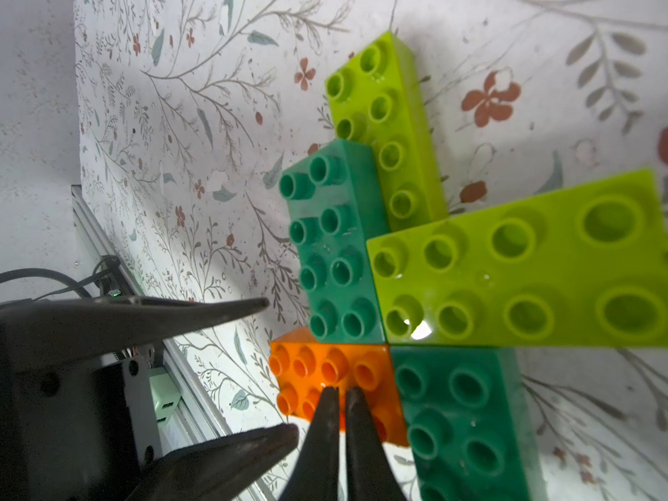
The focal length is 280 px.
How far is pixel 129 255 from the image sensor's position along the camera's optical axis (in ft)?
1.222

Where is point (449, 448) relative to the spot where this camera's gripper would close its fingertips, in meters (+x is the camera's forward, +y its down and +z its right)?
(-0.015, 0.005, 0.030)

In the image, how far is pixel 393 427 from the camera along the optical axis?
0.090 m

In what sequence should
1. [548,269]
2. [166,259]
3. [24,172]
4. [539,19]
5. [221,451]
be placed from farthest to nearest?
[24,172], [166,259], [221,451], [539,19], [548,269]

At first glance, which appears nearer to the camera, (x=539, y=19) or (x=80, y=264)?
(x=539, y=19)

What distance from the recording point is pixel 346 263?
0.091 m

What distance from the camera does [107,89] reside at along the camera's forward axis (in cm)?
34.2

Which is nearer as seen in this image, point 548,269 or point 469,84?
point 548,269

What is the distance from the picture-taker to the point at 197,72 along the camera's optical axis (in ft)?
0.692

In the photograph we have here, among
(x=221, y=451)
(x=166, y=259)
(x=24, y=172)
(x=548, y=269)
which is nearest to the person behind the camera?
(x=548, y=269)

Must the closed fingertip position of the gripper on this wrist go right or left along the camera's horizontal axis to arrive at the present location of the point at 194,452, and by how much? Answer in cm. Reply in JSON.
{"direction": "left", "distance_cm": 5.9}

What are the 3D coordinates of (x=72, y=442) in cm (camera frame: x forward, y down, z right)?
(9.7, 6.0, -8.7)

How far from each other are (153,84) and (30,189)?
0.442 meters

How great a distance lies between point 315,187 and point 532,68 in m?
0.078

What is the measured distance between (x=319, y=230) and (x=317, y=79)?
0.084m

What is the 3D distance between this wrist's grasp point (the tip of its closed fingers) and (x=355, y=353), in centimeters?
1.6

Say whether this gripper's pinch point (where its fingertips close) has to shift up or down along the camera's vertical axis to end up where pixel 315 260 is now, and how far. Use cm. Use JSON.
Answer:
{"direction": "up", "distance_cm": 4.6}

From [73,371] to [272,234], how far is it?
0.106m

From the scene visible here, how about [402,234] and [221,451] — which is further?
[221,451]

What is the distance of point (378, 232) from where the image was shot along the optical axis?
94 mm

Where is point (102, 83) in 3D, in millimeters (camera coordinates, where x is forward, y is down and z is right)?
(352, -193, -286)

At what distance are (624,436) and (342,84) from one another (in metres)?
0.142

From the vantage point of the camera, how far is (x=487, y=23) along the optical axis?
0.092m

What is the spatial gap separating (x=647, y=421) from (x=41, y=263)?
0.824 m

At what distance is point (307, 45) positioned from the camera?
141 mm

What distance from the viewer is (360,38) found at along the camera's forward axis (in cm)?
12.2

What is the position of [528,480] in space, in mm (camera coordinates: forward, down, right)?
(73, 56, 51)
